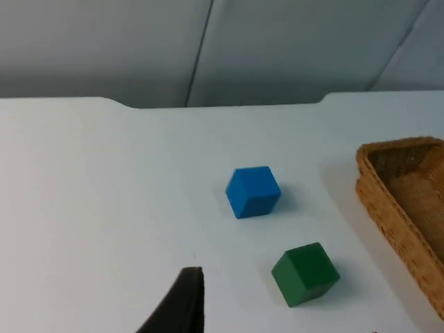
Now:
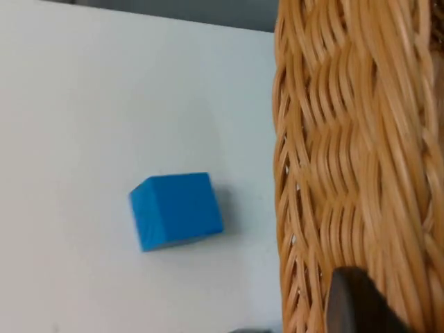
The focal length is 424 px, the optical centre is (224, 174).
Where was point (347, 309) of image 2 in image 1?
on the gripper
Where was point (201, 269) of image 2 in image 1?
[276, 229]
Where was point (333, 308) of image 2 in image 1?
on the gripper
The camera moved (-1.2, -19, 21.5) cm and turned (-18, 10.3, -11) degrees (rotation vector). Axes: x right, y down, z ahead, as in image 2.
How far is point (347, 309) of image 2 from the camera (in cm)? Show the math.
In image 1: it moves with the camera, so can't triangulate
Depth ≈ 9.5 cm
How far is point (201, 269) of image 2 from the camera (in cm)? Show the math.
In image 1: (276, 229)
Lens distortion: small
Corrected for the turn = (276, 229) rotated by (18, -10.3, 11) degrees = (201, 97)
Disparity in y = 97 - 269 = -172 px
Pixels from centre = 97 - 174 = -77 px
Depth = (focal length × move down - pixels from centre × move ahead) / disparity = (424 × (-19) - (-77) × 21.5) / (-172) = (-8056 - (-1655.5)) / (-172) = -6400.5 / (-172) = 37.2 cm
